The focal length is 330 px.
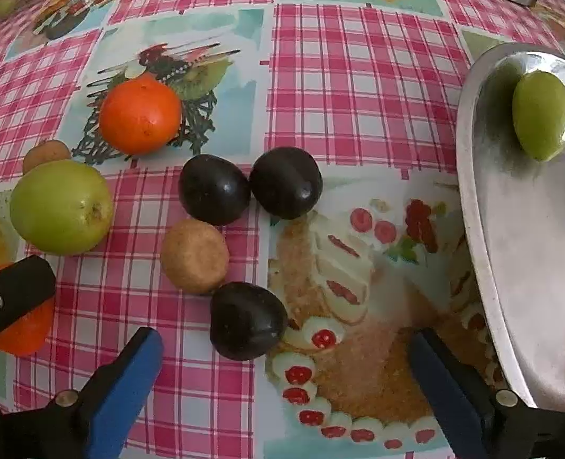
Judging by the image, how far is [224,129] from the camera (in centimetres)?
14.3

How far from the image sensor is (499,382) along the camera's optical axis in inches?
4.10

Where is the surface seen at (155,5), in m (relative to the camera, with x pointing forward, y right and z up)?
(0.178, -0.090, 0.161)

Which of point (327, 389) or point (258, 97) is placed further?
point (258, 97)

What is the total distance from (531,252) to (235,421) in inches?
5.91

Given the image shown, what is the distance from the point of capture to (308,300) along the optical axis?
0.119 meters

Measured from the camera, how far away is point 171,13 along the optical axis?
174mm

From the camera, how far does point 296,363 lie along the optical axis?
0.112 meters

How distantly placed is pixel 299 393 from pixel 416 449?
0.054 m

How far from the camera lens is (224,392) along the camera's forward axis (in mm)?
108

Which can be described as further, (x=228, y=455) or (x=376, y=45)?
(x=376, y=45)

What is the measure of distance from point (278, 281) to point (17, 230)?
0.111 m

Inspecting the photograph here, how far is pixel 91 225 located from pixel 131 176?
39 millimetres

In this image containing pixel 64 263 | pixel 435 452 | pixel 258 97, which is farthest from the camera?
pixel 258 97

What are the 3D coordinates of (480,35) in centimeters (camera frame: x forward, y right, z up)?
(16.6, 13.8, 13.8)

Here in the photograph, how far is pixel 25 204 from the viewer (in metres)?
0.098

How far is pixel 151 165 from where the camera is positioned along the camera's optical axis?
5.44 inches

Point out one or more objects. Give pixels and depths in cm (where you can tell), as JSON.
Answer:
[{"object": "steel tray", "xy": [564, 260]}, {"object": "tan fruit", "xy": [194, 255], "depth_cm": 10.3}, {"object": "green fruit", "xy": [542, 114], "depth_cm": 11.5}]
